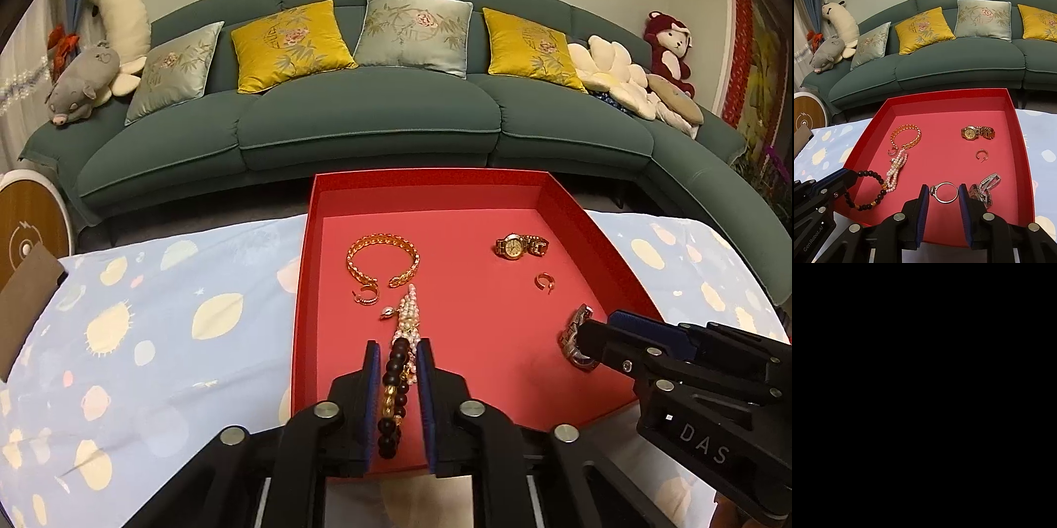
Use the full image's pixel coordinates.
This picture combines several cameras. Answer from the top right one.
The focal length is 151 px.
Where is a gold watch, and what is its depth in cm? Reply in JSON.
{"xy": [977, 132], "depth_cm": 22.8}
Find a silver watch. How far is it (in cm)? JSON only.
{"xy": [983, 189], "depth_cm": 16.5}
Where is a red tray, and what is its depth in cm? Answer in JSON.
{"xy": [1016, 149], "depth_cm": 18.2}
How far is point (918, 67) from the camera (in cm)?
70.6
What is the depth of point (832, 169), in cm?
25.9
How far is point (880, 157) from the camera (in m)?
0.250
